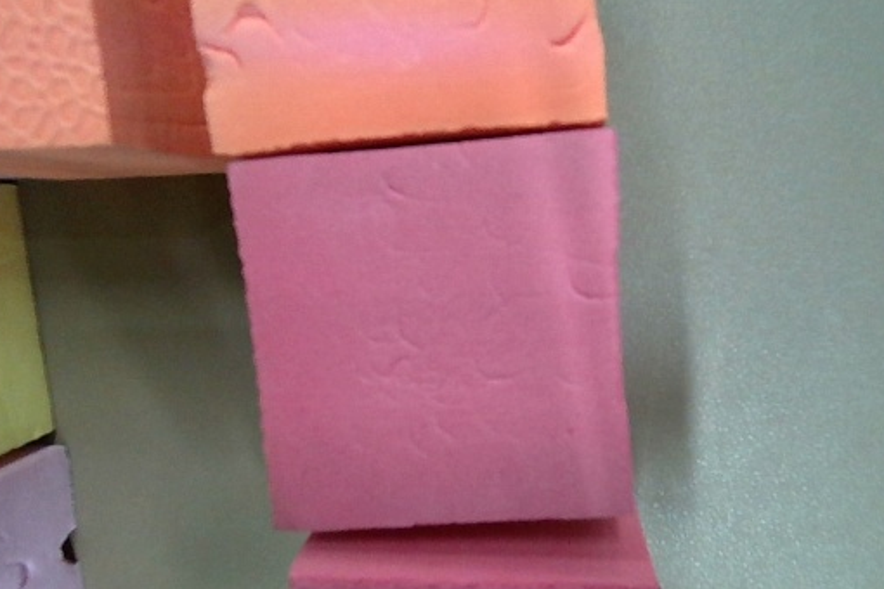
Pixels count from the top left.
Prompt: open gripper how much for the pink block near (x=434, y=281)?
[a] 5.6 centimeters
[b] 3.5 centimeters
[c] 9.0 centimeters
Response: a

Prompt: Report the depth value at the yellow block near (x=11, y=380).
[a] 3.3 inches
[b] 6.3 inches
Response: b

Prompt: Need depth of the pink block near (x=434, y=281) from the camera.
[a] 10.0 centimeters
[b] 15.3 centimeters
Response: a

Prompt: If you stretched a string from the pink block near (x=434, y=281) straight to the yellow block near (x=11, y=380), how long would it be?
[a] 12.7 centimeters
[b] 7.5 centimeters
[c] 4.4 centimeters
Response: a

